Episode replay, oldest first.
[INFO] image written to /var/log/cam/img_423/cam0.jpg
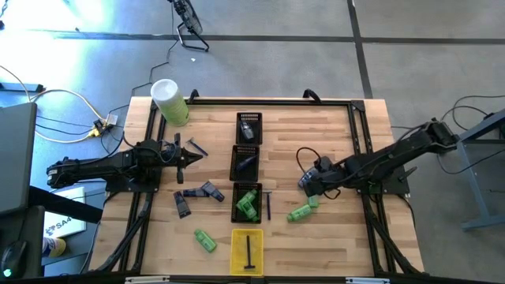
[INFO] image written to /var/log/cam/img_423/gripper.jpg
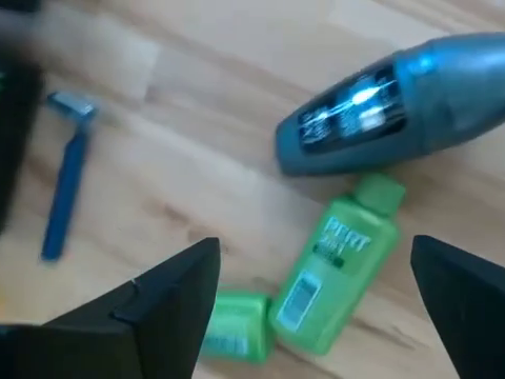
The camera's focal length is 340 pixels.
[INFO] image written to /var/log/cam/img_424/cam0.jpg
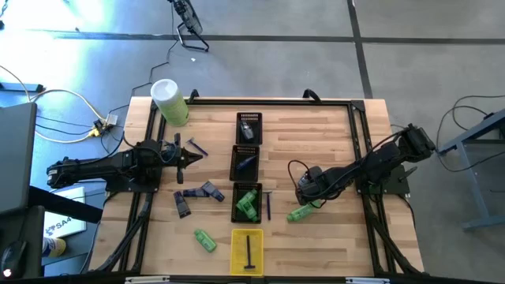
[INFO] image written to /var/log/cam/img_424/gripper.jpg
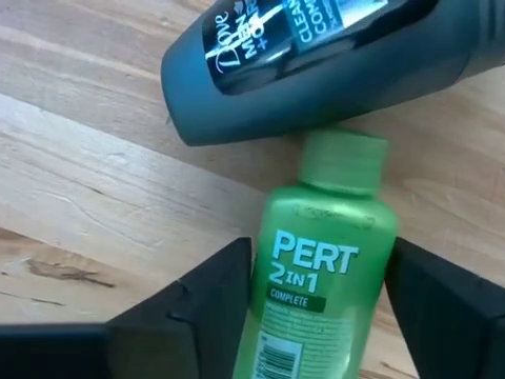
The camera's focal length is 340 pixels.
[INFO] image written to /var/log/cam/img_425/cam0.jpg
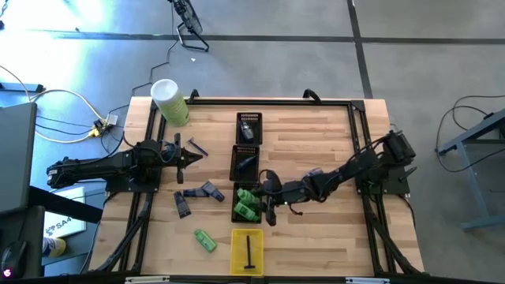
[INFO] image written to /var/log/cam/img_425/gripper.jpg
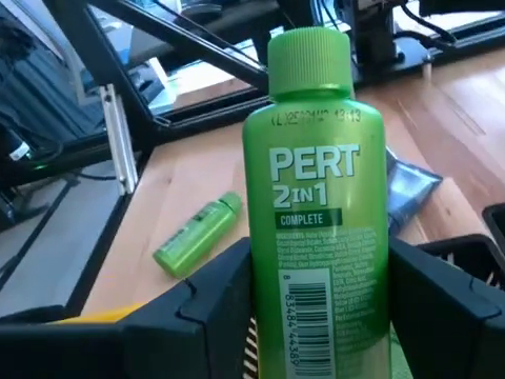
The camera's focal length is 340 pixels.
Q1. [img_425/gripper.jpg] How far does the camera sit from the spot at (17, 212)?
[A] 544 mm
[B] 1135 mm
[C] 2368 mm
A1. C

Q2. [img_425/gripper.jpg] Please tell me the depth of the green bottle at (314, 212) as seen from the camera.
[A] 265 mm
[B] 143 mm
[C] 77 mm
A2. C

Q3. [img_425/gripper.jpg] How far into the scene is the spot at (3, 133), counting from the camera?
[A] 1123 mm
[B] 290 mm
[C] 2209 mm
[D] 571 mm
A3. D

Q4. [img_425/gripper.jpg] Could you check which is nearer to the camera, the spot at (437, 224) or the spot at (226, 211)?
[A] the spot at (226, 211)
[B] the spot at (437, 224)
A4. B

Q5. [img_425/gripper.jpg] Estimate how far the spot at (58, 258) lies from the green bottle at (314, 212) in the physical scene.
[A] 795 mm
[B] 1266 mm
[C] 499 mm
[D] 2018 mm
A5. D

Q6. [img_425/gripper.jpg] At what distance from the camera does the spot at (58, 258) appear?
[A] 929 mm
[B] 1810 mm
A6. B

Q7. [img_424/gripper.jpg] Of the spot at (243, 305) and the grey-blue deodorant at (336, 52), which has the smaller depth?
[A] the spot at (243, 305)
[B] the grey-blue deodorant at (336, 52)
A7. B

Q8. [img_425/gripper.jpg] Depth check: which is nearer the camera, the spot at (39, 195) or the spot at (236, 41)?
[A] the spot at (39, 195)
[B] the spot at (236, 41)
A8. B

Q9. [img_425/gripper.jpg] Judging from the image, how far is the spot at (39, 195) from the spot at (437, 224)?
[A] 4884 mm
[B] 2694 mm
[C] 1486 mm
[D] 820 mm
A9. B

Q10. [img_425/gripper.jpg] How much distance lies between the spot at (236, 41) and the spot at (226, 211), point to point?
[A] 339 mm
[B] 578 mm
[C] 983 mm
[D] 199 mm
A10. B

